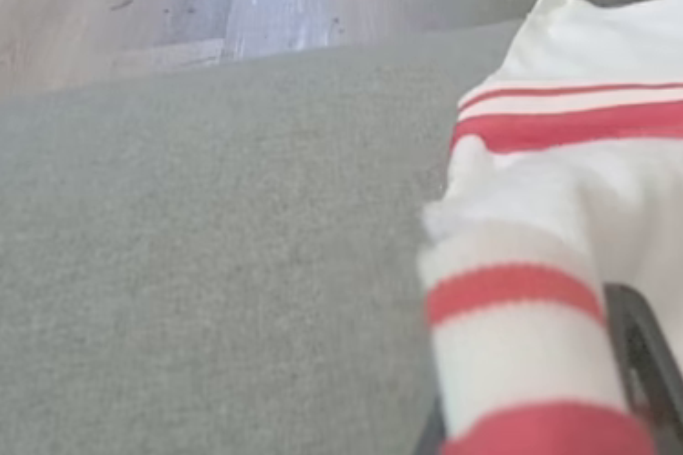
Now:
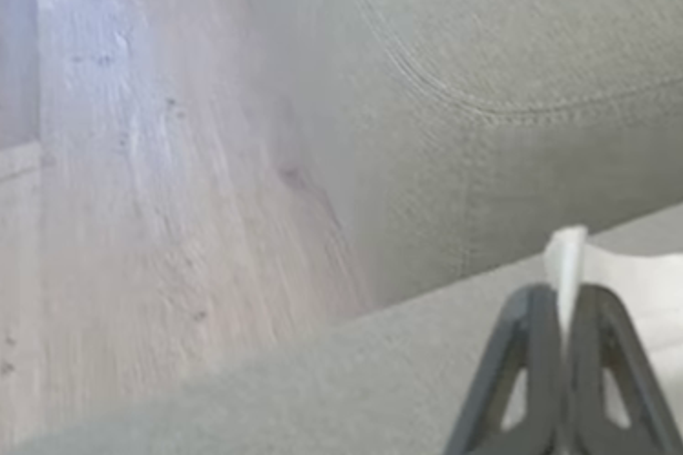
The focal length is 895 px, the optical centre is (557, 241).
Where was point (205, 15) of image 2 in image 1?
out of view
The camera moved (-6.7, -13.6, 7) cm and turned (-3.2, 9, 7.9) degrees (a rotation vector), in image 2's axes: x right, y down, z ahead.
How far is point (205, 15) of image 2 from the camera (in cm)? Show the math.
In image 1: out of view, so can't triangulate
Depth by eye ≈ 116.3 cm
